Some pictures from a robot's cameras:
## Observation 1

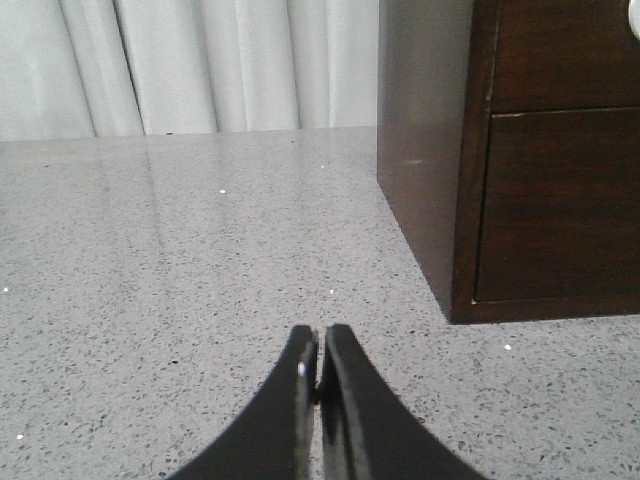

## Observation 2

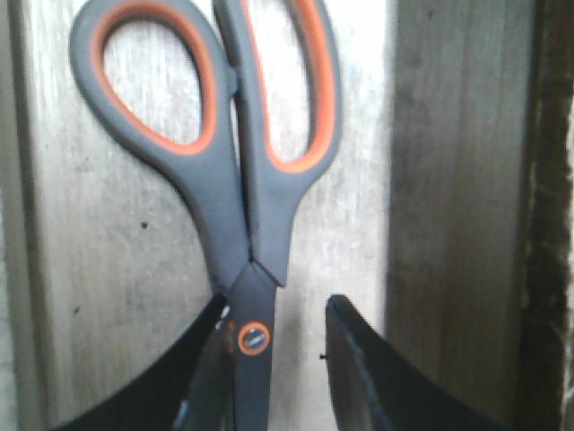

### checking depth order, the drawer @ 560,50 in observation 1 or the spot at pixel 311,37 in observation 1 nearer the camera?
The drawer @ 560,50 in observation 1 is closer to the camera.

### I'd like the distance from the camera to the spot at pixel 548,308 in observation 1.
0.269 m or so.

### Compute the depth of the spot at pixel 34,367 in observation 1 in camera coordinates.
The spot at pixel 34,367 in observation 1 sits about 0.257 m away.

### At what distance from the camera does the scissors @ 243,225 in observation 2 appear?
It's about 0.135 m away.

